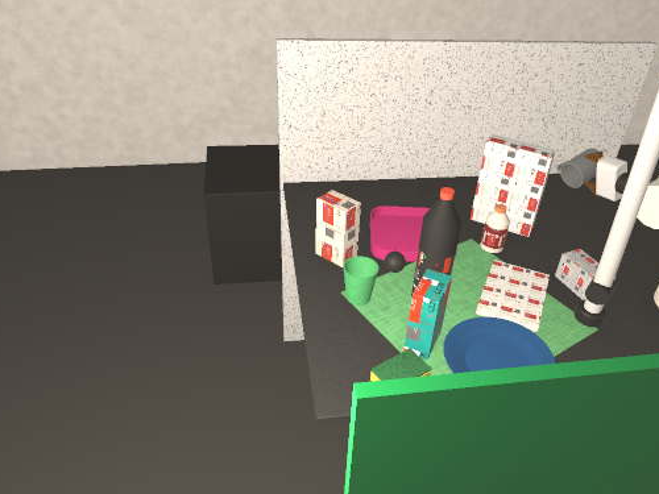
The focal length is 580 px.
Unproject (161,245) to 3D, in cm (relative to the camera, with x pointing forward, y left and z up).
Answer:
(280.7, 79.7, 0.5)

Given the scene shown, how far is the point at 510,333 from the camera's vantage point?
1328mm

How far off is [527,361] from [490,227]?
1.410 feet

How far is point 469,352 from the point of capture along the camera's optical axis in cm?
128.9

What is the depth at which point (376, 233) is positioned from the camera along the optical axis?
165.9cm

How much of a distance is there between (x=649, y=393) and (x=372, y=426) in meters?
0.324

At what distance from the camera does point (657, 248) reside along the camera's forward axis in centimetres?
165.2

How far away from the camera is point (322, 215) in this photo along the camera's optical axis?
1.493 metres

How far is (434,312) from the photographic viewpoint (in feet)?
3.908

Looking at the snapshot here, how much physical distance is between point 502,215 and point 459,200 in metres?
0.292

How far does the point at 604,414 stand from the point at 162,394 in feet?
5.694

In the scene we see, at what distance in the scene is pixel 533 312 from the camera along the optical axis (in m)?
1.384

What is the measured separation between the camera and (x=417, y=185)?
1.903 meters

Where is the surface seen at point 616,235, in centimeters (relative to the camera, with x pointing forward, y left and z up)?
(123.6, -63.2, 2.6)

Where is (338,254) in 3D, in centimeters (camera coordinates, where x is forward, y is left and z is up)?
(152.2, -2.6, -2.1)

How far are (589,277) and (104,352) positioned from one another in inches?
69.05

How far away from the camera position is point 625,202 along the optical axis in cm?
119.3
